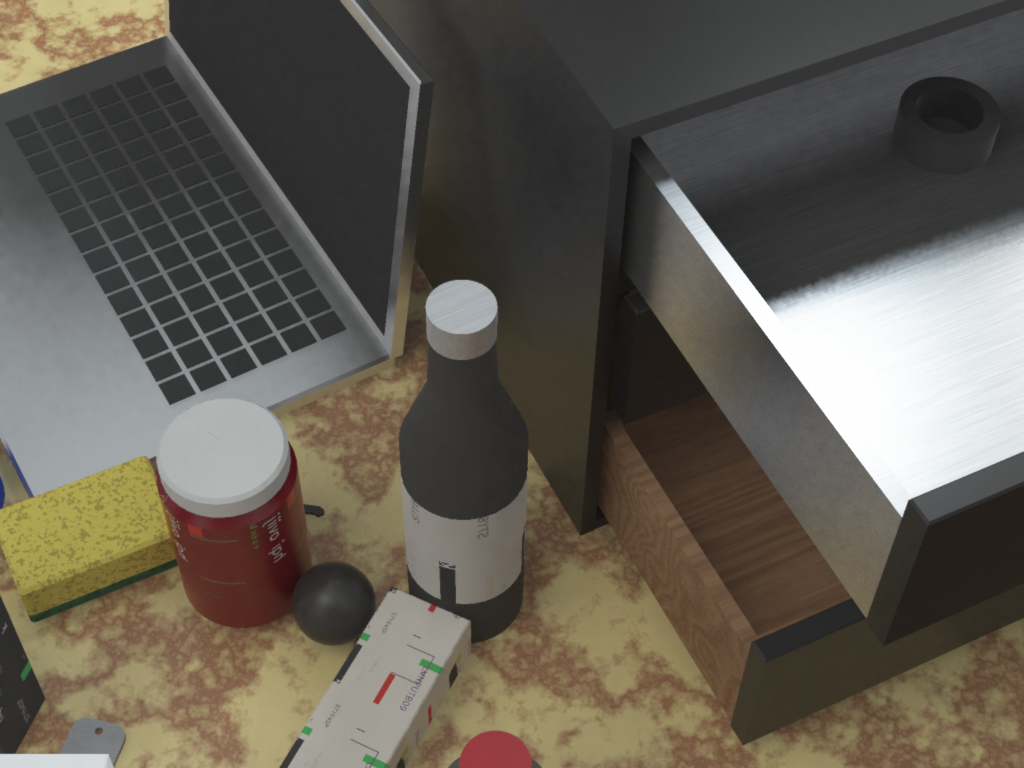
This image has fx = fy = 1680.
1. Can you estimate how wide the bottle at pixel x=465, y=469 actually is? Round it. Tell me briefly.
roughly 6 cm
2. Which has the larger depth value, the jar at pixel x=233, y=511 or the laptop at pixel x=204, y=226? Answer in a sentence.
The laptop, it's more distant.
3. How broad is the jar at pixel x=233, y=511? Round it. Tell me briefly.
Close to 7 cm.
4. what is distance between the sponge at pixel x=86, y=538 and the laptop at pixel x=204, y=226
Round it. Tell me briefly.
Around 24 cm, point to point.
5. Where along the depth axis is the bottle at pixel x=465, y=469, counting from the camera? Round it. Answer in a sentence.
I'd estimate 75 cm.
